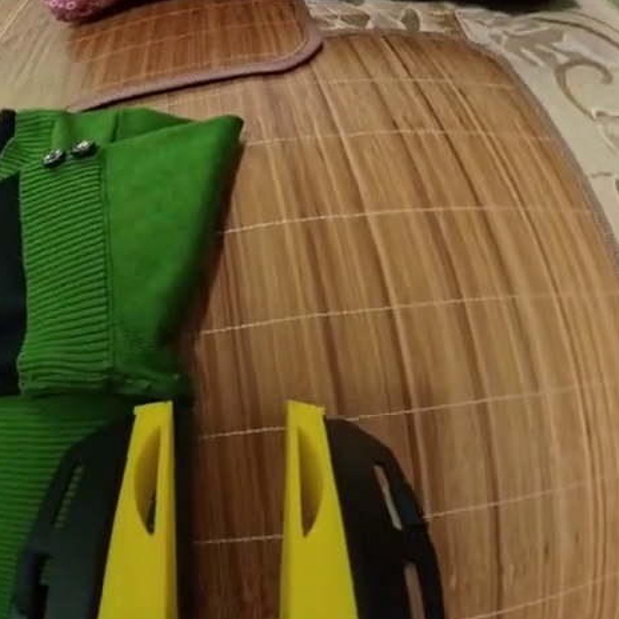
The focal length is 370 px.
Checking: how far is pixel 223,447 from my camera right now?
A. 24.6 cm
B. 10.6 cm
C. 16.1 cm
C
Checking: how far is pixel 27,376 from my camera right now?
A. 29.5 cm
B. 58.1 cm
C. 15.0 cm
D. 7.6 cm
C
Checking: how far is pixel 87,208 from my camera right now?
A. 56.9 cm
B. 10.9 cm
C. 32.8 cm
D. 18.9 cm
D
